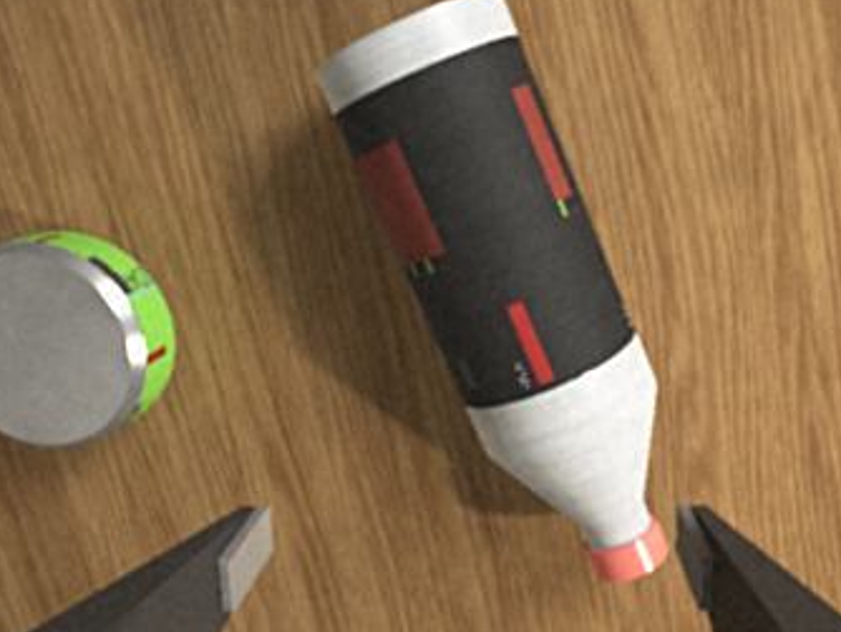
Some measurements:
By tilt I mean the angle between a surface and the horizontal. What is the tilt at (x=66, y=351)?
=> 0°
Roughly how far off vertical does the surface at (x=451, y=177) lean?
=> 89°
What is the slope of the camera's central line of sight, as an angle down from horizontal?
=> 73°
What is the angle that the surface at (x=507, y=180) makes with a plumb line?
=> 62°
